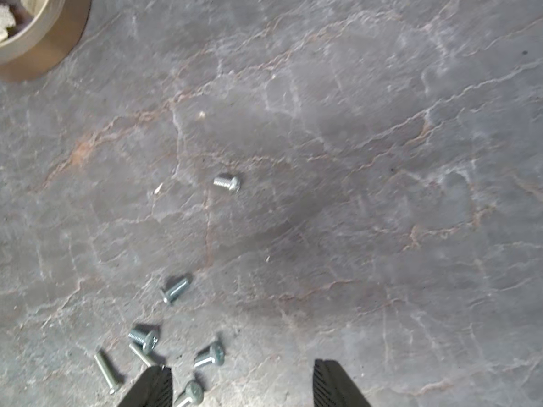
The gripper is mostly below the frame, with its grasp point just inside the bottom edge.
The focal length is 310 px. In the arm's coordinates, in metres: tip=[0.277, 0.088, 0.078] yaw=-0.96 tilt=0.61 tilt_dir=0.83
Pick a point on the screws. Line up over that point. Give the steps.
Screws: at (174, 289)
Going straight down, the gripper lands at: (263, 332)
Offset right in the picture ~ -0.048 m
Offset up in the picture ~ 0.021 m
Picture right, in the arm's axes = (cos(yaw), sin(yaw)) = (cos(-0.96), sin(-0.96)) = (0.574, -0.819)
Picture up, in the arm's axes = (-sin(yaw), cos(yaw)) = (0.819, 0.574)
Move = offset right * picture right + offset up * picture up = -0.048 * (0.574, -0.819) + 0.021 * (0.819, 0.574) = (-0.010, 0.051) m
New position = tip + move = (0.277, 0.088) + (-0.010, 0.051) = (0.267, 0.139) m
Distance to move = sqrt((-0.010)**2 + 0.051**2) = 0.052 m
Already lined up (within 0.02 m)? 0.052 >= 0.02, so no
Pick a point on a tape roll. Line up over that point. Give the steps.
Tape roll: at (38, 57)
Going straight down, the gripper lands at: (263, 332)
Offset right in the picture ~ -0.135 m
Offset up in the picture ~ 0.148 m
Picture right, in the arm's axes = (cos(yaw), sin(yaw)) = (cos(-0.96), sin(-0.96)) = (0.574, -0.819)
Picture up, in the arm's axes = (-sin(yaw), cos(yaw)) = (0.819, 0.574)
Move = offset right * picture right + offset up * picture up = -0.135 * (0.574, -0.819) + 0.148 * (0.819, 0.574) = (0.044, 0.196) m
New position = tip + move = (0.277, 0.088) + (0.044, 0.196) = (0.321, 0.284) m
Distance to move = sqrt(0.044**2 + 0.196**2) = 0.201 m
Already lined up (within 0.02 m)? 0.201 >= 0.02, so no
